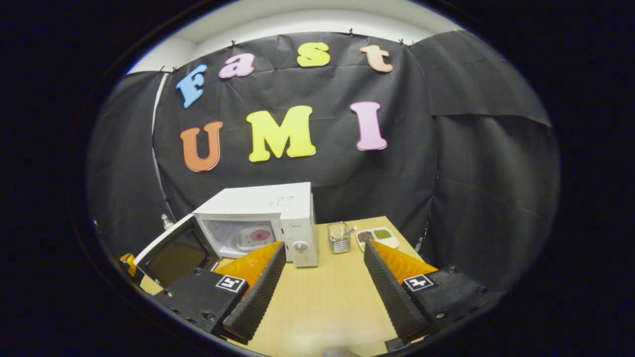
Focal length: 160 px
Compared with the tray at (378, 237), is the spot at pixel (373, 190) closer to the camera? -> Nope.
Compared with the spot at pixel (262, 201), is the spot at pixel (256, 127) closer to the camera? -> Nope.
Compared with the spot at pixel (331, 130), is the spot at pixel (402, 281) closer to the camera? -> Yep.
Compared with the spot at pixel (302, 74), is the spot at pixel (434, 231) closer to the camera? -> Nope.
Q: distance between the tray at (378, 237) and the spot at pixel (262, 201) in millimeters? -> 493 millimetres.
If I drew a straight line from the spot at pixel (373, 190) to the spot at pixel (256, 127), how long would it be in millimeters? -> 774 millimetres.
